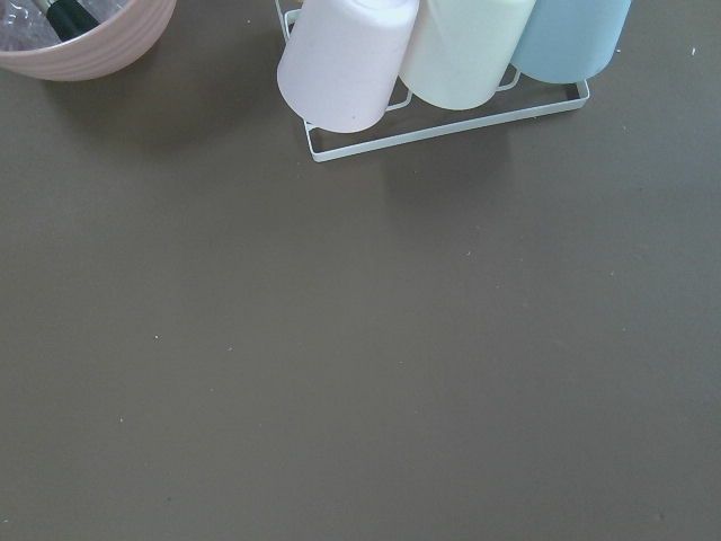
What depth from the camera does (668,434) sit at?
37.9 cm

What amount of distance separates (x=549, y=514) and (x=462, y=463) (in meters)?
0.069

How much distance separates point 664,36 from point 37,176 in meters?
0.537

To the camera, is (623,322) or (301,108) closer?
(301,108)

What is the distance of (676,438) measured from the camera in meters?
0.379

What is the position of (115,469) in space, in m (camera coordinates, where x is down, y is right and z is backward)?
(0.144, -0.181, -0.386)

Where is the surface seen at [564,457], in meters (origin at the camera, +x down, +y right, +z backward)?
(0.133, 0.147, -0.378)

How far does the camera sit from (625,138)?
424 mm

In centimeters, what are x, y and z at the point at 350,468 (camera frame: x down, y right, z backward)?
(14.2, -0.7, -38.1)

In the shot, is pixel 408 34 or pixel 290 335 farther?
pixel 290 335

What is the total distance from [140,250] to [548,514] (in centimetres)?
36.5

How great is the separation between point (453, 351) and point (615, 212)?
0.556 ft

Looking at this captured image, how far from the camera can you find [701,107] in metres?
0.427

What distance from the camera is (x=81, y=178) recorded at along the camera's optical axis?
0.430 metres

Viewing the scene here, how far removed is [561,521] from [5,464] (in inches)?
16.11

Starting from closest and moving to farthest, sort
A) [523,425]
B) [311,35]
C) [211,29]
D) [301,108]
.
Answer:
[311,35]
[301,108]
[523,425]
[211,29]

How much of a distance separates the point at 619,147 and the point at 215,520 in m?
0.422

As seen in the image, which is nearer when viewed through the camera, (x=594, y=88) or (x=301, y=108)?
(x=301, y=108)

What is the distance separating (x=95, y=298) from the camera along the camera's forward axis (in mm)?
411

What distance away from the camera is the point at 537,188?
1.371 feet

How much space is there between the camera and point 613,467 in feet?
1.234

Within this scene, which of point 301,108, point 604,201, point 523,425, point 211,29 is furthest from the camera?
point 211,29

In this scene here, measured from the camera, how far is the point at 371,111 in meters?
0.329
